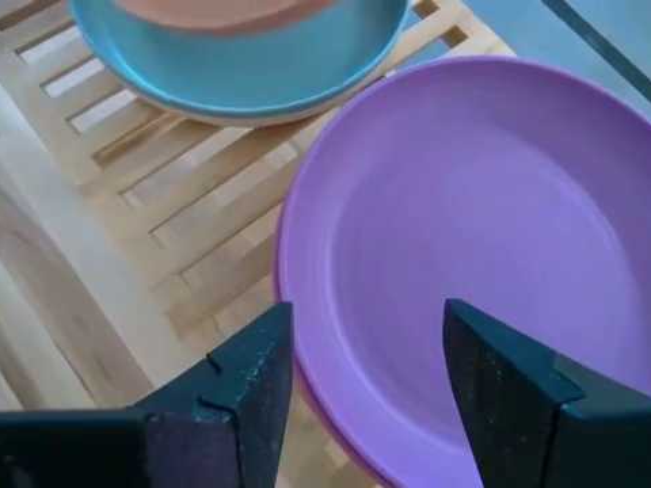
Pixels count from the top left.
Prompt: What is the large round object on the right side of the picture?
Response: a purple plate

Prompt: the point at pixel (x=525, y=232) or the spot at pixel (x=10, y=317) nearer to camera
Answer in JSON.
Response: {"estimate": "point at pixel (x=525, y=232)"}

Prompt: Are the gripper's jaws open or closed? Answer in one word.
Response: Open

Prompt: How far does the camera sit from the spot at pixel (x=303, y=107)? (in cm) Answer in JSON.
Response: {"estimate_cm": 22.5}

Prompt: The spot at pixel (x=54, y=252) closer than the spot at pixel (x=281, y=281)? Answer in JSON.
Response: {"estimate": false}

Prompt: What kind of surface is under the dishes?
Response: They are on a slatted, light-coloured wooden rack.

